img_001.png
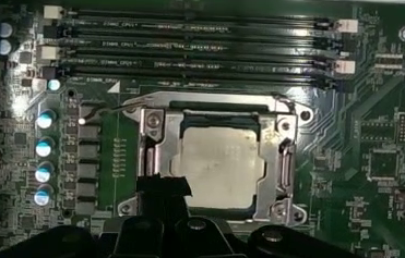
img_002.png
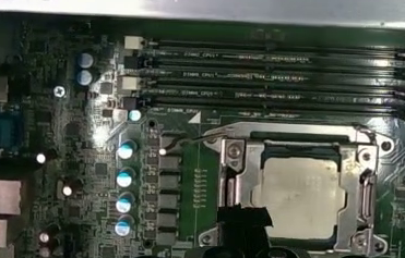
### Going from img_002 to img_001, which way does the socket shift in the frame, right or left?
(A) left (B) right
A

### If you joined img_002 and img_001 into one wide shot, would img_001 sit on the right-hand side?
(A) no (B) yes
B

